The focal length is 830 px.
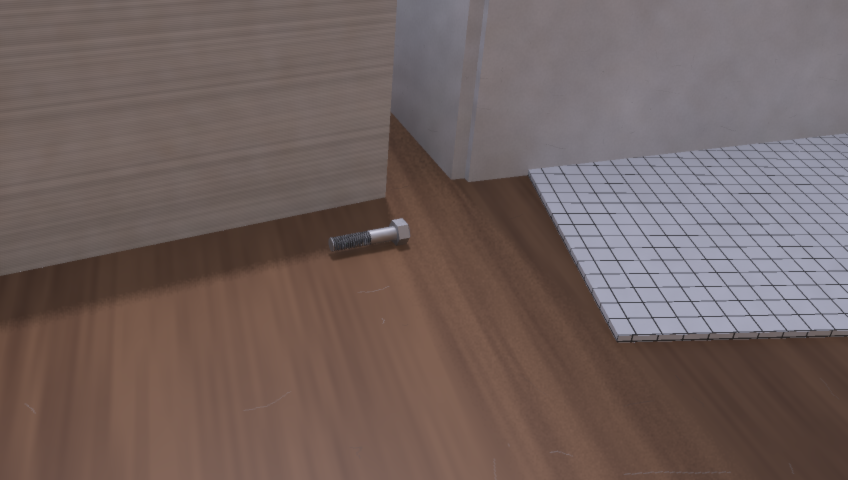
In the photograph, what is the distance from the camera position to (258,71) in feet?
0.859

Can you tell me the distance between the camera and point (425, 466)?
19.8cm

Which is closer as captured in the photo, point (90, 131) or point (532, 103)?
point (90, 131)

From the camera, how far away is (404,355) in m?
0.233

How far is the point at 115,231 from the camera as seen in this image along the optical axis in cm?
26.3

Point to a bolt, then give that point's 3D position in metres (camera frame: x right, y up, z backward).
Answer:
(373, 236), at (-0.017, 0.001, -0.277)

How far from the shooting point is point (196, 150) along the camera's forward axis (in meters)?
0.264

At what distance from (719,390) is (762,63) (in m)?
0.183

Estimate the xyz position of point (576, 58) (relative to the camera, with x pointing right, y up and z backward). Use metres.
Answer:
(0.059, 0.070, -0.319)

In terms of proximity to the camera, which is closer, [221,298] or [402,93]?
[221,298]

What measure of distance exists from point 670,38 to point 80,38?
220 mm

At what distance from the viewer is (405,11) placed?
1.154 feet

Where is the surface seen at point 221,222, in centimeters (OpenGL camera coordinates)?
(-6.9, 0.6, -28.2)

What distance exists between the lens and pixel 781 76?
36.4 centimetres

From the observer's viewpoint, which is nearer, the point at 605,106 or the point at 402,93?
the point at 605,106

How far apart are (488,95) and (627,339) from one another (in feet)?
0.371

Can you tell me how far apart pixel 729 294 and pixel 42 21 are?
22.1cm

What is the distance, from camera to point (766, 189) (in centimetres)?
33.9
